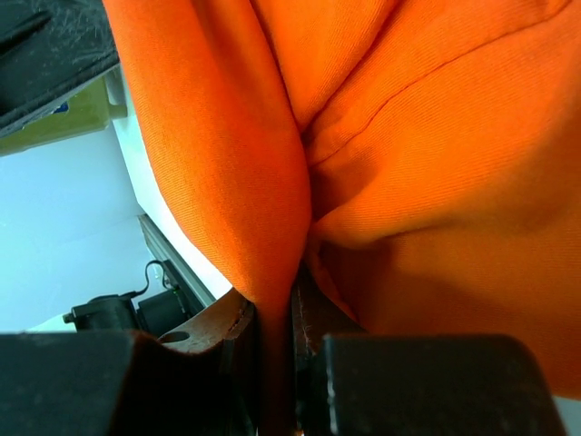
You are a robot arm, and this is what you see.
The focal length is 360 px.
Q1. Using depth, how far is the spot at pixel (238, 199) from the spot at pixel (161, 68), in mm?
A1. 43 mm

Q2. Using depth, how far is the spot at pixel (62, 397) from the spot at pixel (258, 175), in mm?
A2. 80 mm

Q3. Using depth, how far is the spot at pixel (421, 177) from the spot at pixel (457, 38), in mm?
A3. 29 mm

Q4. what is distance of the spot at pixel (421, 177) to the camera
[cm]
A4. 8.4 cm

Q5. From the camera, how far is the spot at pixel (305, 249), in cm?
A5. 13.1 cm

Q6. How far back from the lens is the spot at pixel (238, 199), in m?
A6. 0.101 m

